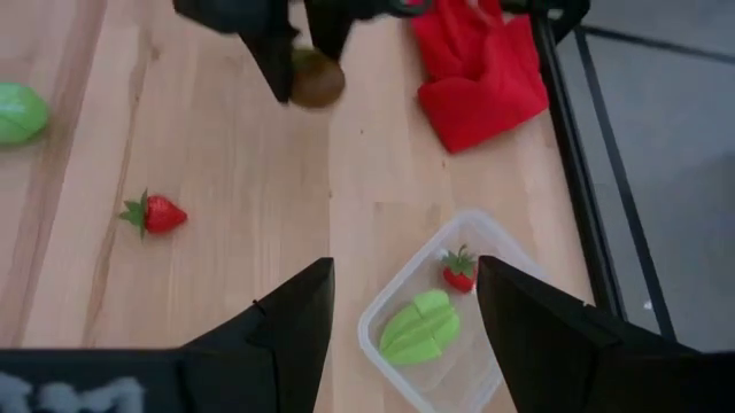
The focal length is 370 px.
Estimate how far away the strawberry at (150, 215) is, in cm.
28.7
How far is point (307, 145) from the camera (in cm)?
39.3
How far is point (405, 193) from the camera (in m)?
0.40
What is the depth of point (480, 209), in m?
0.42
